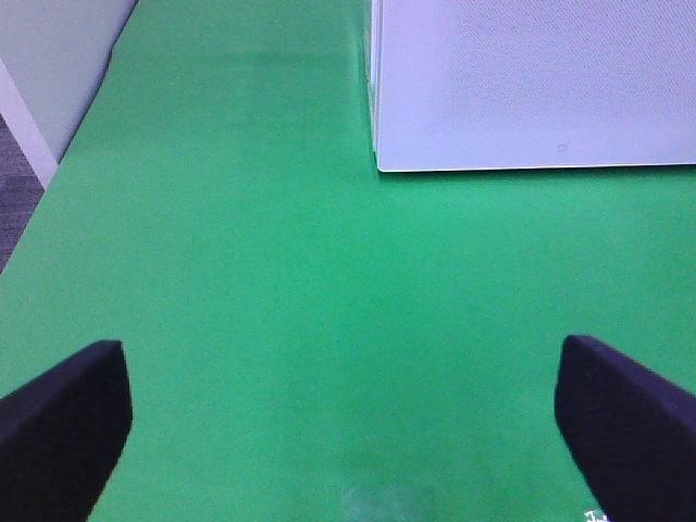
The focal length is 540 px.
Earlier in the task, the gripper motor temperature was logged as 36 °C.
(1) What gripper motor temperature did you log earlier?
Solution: The gripper motor temperature I logged earlier was 36 °C.
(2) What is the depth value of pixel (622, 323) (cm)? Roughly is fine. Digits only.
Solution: 40
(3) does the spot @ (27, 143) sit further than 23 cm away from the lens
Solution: yes
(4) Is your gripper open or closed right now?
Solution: My gripper is open, with its two dark fingers spread wide apart.
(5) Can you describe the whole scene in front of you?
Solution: A smooth green surface fills most of the view, with a pale, flat-sided object standing at the top right and another pale surface at the top left corner. My two dark gripper fingers reach in from the lower left and lower right, with nothing held between them.
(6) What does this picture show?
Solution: It shows a mostly bare green surface with a pale, box-like object at the top right and two dark gripper fingers at the lower edges.
